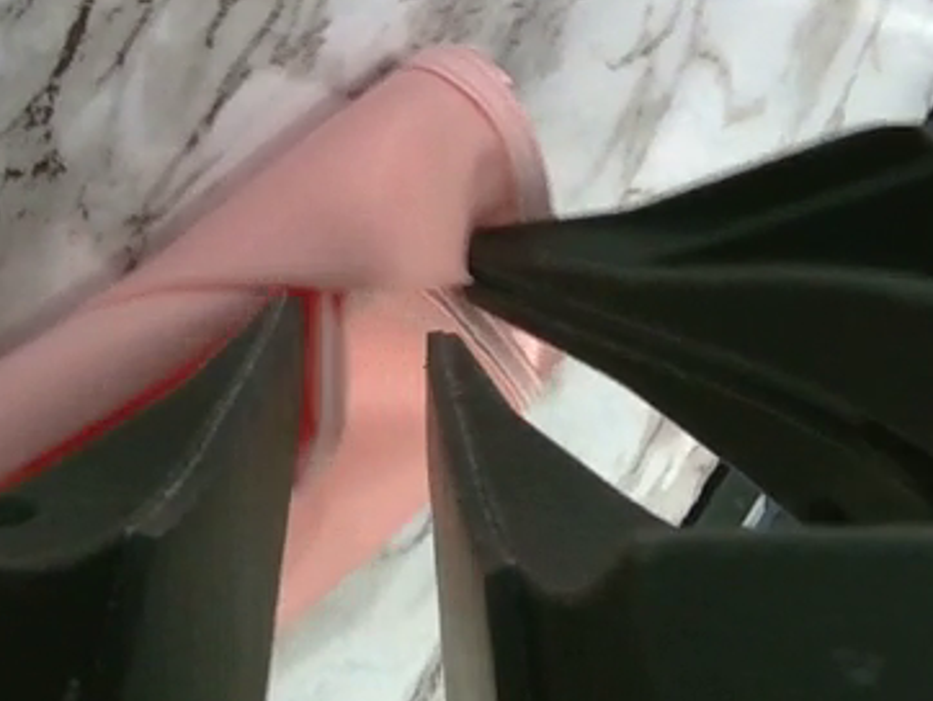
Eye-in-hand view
For the napkin @ (380, 197), what's the left/right correction for the gripper?
Answer: 0.003 m to the right
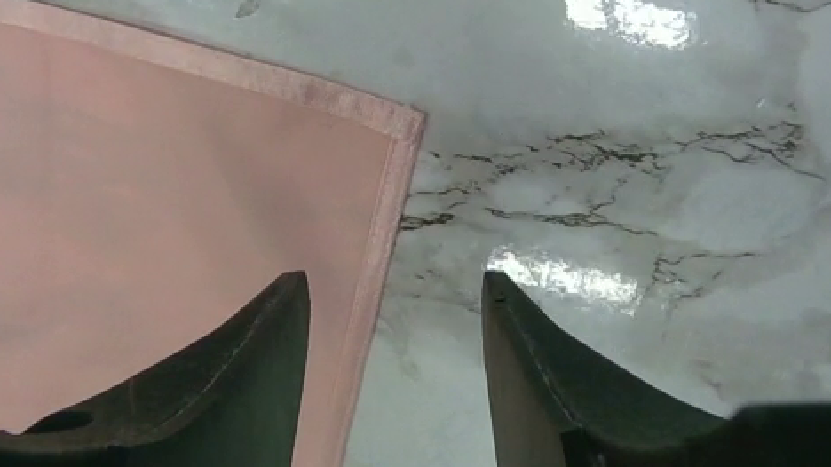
For the napkin @ (80, 212), what's the left/right correction for the gripper?
Answer: 0.099 m to the left
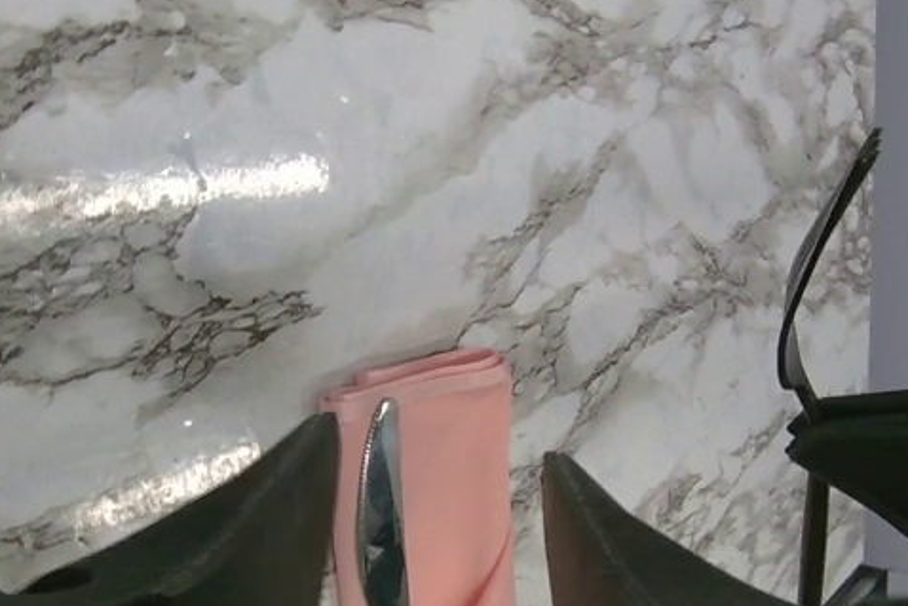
For the silver knife, what's the left/right correction for the gripper?
Answer: 0.028 m to the left
